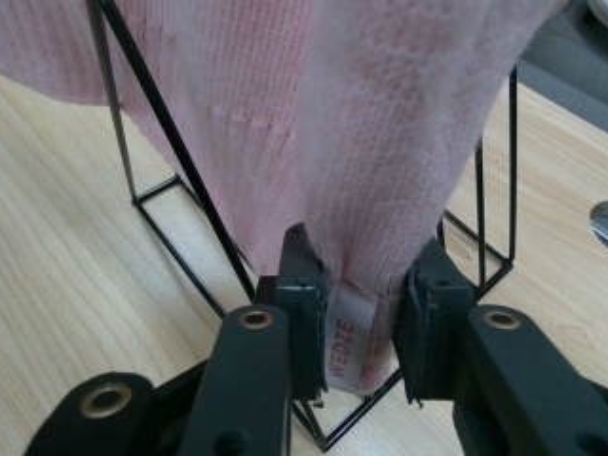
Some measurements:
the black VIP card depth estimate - not found
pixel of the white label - (x=342, y=354)
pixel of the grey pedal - not in view
